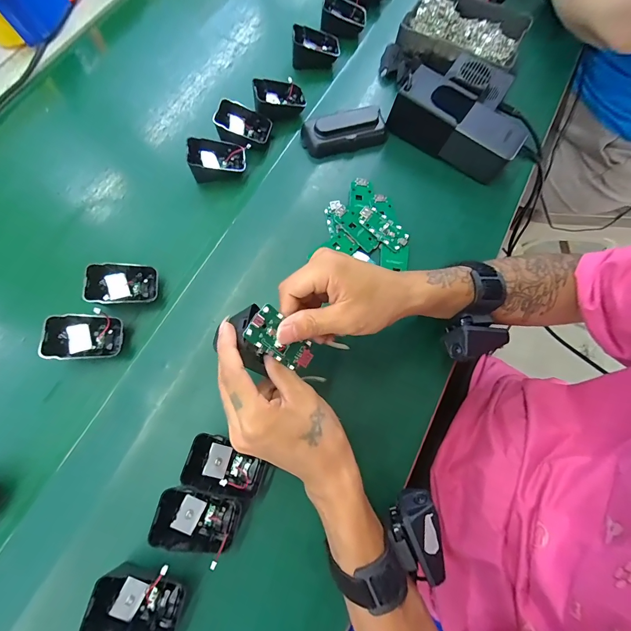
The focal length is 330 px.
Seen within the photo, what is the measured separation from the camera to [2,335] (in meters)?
0.35

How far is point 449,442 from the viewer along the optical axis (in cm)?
42.0

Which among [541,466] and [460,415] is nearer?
[541,466]

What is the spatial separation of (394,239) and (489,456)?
27.0 cm

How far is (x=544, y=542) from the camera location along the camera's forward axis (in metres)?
0.33

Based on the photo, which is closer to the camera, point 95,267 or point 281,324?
point 281,324

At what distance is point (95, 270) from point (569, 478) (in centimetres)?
53.5

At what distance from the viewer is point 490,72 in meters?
0.41

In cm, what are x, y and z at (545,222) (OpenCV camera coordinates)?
(50.5, -20.6, 74.3)

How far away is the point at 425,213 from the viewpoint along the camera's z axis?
16.15 inches

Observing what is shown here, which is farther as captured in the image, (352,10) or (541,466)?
(352,10)

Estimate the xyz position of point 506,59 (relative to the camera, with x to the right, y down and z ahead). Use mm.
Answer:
(262, -354, 453)

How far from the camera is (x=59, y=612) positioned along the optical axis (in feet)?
1.05

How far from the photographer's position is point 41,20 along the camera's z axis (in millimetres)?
470

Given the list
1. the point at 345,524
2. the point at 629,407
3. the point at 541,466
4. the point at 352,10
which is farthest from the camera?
the point at 352,10

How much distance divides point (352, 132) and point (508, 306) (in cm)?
27.5

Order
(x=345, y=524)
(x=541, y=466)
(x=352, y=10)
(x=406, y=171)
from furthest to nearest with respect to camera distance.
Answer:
(x=352, y=10), (x=406, y=171), (x=541, y=466), (x=345, y=524)

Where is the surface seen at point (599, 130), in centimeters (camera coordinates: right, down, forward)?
(47.9, -31.5, 56.8)

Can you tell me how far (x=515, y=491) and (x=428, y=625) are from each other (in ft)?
0.54

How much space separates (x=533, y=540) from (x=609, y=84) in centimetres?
67.4

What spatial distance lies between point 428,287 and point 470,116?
0.818 feet

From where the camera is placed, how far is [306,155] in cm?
42.5

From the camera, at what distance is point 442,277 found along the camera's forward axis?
0.30m
